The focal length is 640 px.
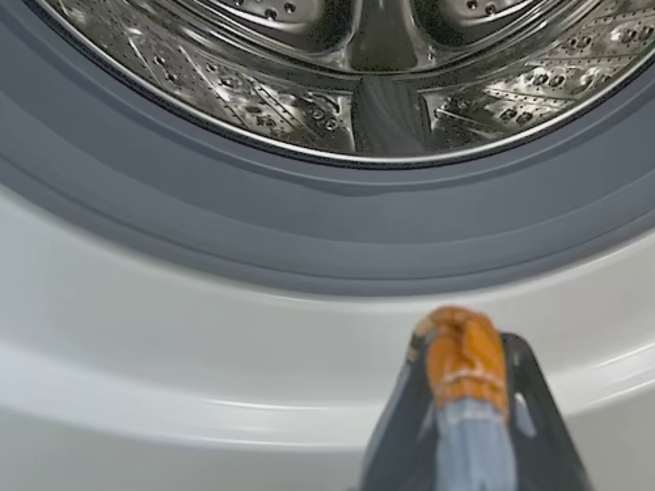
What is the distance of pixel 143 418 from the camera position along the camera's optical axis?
27.6 centimetres

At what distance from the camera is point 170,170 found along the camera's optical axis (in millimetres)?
231

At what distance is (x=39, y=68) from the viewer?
216 millimetres

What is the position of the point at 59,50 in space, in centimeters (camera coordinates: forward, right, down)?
(22.8, -8.3, -6.2)

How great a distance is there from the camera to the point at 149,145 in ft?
0.765

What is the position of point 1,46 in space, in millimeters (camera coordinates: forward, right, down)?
(205, -89, -56)

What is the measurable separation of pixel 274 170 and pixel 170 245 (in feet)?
0.145

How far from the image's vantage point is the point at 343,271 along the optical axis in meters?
0.248

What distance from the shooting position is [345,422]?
0.963 ft

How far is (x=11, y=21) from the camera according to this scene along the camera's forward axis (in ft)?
0.699

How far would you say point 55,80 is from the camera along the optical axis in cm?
21.9

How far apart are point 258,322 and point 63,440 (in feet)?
0.286

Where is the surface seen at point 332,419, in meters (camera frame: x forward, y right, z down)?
(0.293, 0.002, 0.077)

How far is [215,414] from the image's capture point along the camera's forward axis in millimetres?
285

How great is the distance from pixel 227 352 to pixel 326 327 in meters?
0.040

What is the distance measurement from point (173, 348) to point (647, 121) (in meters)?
0.202

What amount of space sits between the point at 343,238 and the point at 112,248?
75 mm

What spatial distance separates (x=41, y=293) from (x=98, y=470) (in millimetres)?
92
